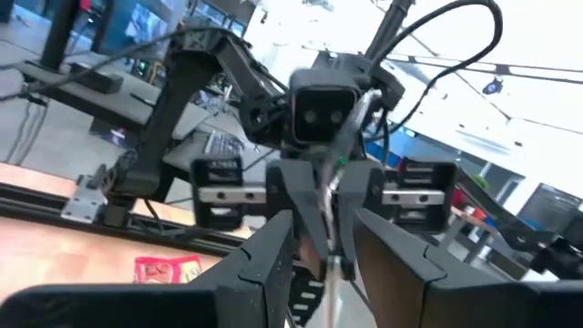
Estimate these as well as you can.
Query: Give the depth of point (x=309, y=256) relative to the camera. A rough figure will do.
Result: I'd estimate 146 mm.
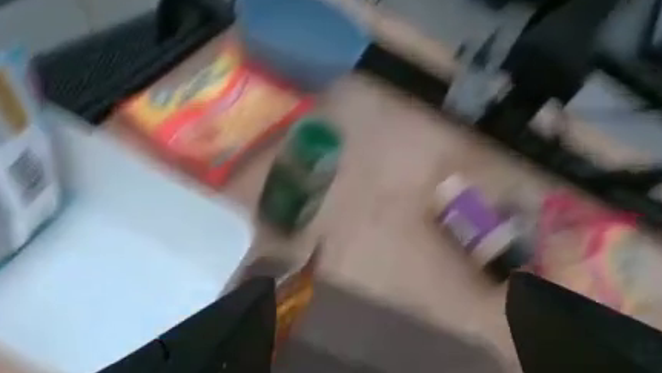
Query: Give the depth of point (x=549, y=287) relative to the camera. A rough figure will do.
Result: I'd estimate 93 mm.
